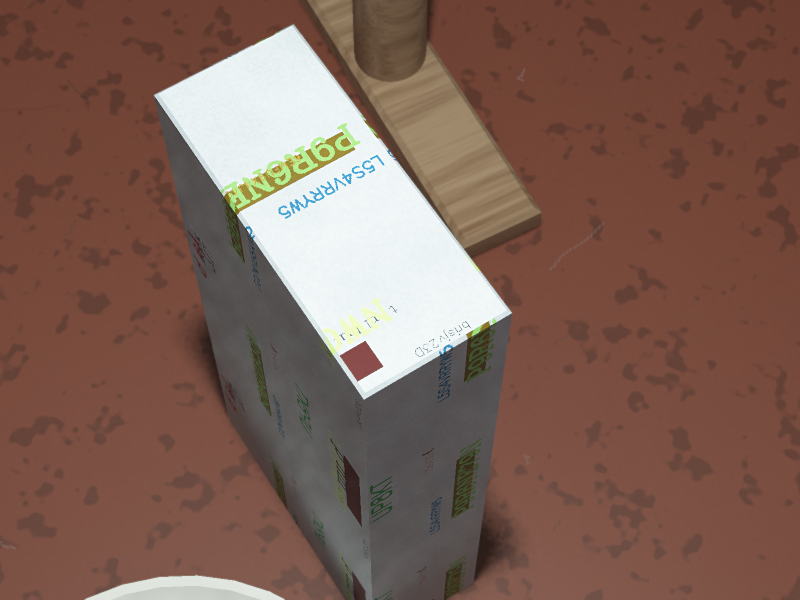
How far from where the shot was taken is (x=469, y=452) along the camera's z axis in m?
0.38

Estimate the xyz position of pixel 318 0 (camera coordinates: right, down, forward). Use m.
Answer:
(-0.029, -0.107, 0.571)

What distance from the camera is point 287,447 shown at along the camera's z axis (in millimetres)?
432

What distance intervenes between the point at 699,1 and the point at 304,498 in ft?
0.83

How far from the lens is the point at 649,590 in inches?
19.05

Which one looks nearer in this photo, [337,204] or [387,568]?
[337,204]

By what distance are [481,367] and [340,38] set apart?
250mm

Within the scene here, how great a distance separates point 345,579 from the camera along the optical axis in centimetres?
46.0

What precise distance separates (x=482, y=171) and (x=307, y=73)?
19.4 cm

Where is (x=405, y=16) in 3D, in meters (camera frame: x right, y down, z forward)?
(0.002, -0.093, 0.524)

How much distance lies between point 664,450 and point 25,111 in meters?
0.25

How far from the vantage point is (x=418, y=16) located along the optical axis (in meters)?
0.53

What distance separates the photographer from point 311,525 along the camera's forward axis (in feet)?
1.53

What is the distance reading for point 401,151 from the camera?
1.786 feet

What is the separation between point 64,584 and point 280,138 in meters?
0.20

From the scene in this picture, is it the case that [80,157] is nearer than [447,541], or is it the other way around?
[447,541]

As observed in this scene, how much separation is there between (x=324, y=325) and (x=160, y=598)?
168 mm

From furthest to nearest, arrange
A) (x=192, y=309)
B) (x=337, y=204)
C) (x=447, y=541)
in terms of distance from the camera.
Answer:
(x=192, y=309) > (x=447, y=541) > (x=337, y=204)

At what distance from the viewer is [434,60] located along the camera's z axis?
0.56m

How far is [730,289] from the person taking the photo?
1.743 ft

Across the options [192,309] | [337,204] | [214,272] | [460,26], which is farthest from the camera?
[460,26]

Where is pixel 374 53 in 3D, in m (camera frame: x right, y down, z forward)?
(-0.009, -0.083, 0.542)
